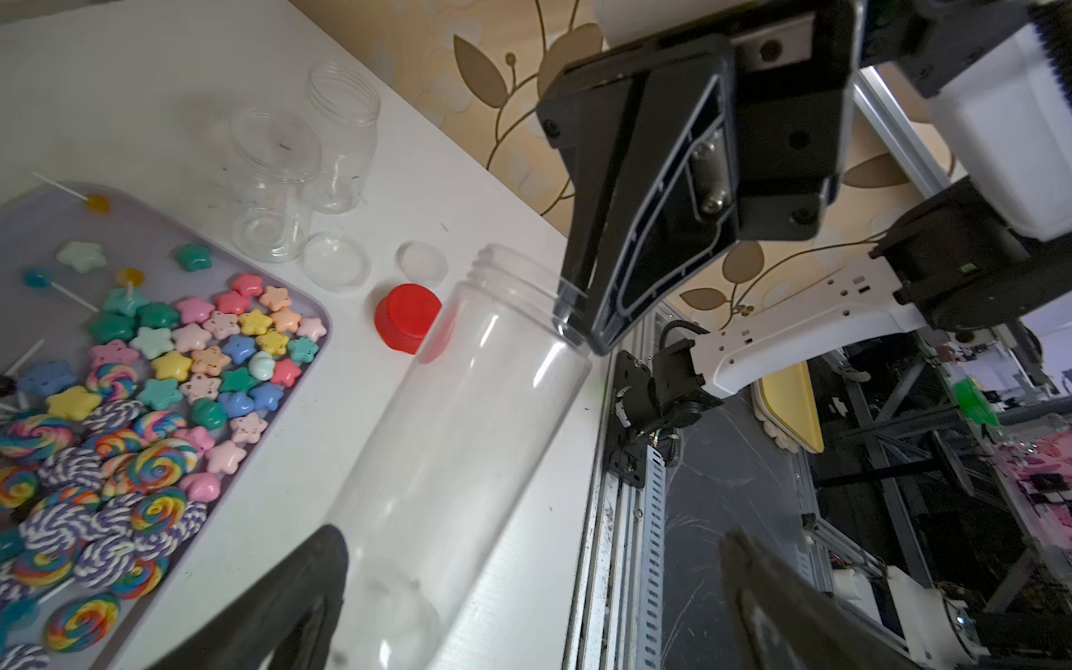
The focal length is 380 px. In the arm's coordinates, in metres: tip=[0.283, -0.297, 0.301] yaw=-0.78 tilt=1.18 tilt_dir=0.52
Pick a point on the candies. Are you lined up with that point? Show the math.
Candies: at (173, 377)
Where the gripper would land if lowered straight down: (337, 599)
Offset right in the image ≈ -0.154 m
Offset up in the image ≈ 0.126 m
Image right, in the arm's axes = (cos(yaw), sin(yaw)) = (cos(-0.78), sin(-0.78)) = (0.711, -0.703)
Image up, in the arm's axes = (-sin(yaw), cos(yaw)) = (0.703, 0.711)
Move = offset right * image right + offset up * image up = -0.154 * (0.711, -0.703) + 0.126 * (0.703, 0.711) = (-0.021, 0.198) m
New position = tip + move = (0.283, -0.297) + (-0.021, 0.198) = (0.262, -0.099) m
Distance to move = sqrt((-0.021)^2 + 0.198^2) = 0.199 m
Lined up (within 0.02 m)? 0.199 >= 0.02, so no
